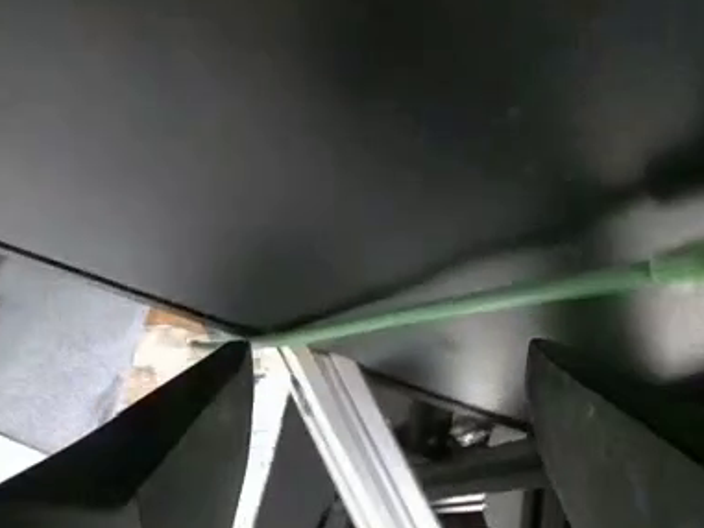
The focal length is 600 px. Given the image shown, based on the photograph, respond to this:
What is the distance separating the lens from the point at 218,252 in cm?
14.7

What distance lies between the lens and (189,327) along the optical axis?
0.20m

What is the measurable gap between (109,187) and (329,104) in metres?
0.07

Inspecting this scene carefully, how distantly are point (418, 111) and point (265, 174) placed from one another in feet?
0.12

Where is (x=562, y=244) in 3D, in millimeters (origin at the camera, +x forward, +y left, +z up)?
(109, -38, 4)

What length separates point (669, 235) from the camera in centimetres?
10.0

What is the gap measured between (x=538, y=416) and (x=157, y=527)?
6.3 centimetres

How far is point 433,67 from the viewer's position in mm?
82

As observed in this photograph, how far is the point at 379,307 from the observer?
15.3cm

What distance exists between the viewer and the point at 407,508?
0.19m

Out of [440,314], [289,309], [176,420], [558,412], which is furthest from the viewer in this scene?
[289,309]

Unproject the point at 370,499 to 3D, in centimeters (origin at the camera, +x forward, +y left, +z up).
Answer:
(18.5, -0.6, -7.3)

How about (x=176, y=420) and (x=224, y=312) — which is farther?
(x=224, y=312)

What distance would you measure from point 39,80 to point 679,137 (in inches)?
4.10

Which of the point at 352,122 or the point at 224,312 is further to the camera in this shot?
the point at 224,312

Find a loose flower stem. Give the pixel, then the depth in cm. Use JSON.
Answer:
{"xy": [483, 305], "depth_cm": 13.2}

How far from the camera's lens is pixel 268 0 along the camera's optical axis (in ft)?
0.26

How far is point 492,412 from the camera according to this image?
203 mm
